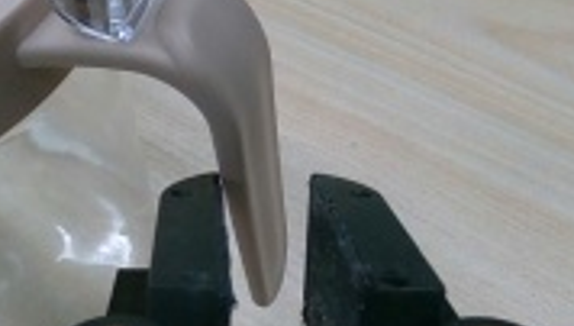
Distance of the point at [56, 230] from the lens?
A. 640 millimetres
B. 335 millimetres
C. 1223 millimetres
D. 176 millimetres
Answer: D. 176 millimetres
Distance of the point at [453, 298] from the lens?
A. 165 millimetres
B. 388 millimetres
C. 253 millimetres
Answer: A. 165 millimetres
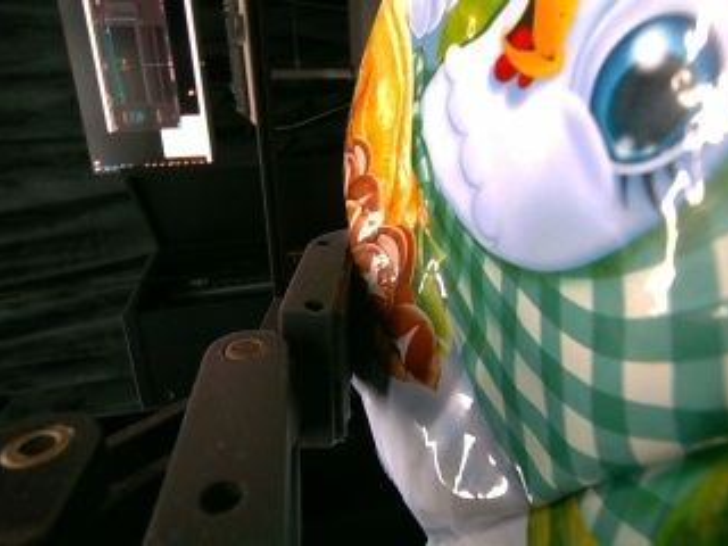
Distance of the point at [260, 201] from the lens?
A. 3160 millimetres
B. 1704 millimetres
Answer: B. 1704 millimetres
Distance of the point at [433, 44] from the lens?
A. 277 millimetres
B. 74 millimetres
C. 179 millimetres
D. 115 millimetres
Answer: B. 74 millimetres
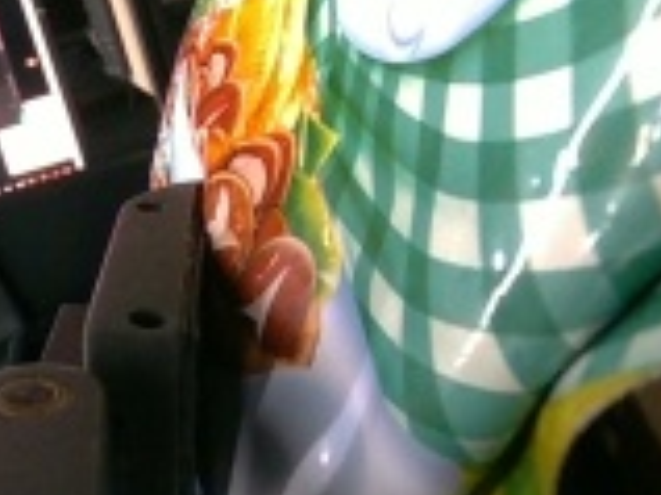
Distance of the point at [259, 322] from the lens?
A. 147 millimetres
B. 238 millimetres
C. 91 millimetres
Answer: C. 91 millimetres
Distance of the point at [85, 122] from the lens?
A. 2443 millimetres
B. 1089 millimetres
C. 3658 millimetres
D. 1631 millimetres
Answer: D. 1631 millimetres
